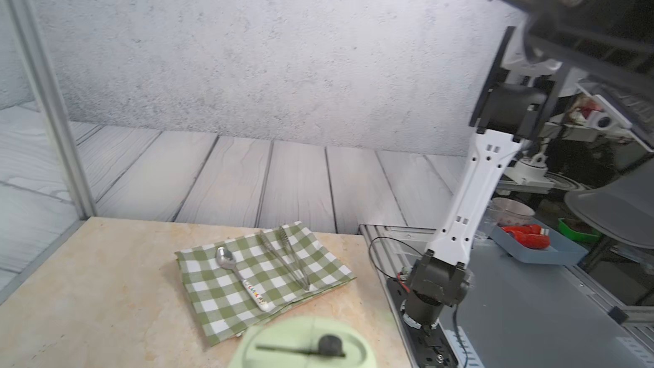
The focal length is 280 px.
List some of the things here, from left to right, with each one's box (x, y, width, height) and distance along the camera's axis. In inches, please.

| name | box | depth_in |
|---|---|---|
| green checkered cloth | [176, 222, 179, 123] | 19.3 |
| metal spoon | [215, 247, 55, 65] | 22.5 |
| blue plastic tray | [490, 220, 97, 46] | 29.6 |
| clear plastic container | [492, 197, 43, 29] | 31.6 |
| red object | [506, 230, 44, 20] | 29.4 |

